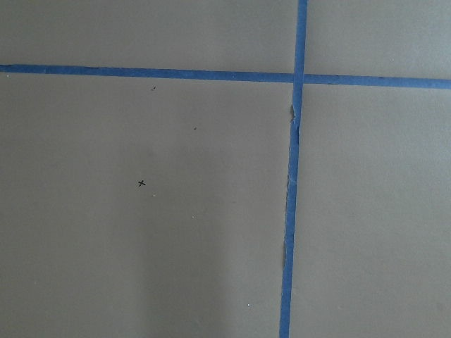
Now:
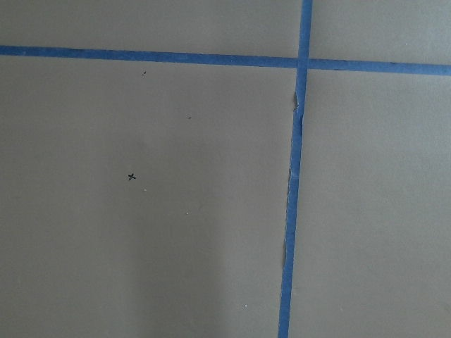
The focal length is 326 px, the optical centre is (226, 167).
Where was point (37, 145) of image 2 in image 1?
[55, 155]
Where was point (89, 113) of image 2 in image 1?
[102, 125]
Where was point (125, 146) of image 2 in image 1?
[135, 155]
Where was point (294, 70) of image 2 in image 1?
[291, 84]
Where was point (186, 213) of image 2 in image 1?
[192, 217]
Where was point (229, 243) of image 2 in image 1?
[232, 246]
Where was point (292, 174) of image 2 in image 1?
[290, 180]
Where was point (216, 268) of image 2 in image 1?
[220, 269]
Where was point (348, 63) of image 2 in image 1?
[340, 77]
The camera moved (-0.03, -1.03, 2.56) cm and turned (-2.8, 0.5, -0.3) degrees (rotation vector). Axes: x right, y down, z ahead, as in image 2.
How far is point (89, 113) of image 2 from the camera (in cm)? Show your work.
In image 1: (102, 125)
Lens distortion: small
Corrected for the turn = (102, 125) rotated by (2.8, -0.5, 0.3) degrees = (98, 108)
Parallax in x = 98 - 89 = 9 px, too small to triangulate
Depth by eye ≈ 33.5 cm
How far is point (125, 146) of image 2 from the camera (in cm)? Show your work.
In image 1: (135, 155)
Lens distortion: small
Corrected for the turn = (135, 155) rotated by (2.8, -0.5, 0.3) degrees = (132, 138)
Parallax in y = 138 - 146 = -8 px, too small to triangulate
Depth by eye ≈ 33.4 cm
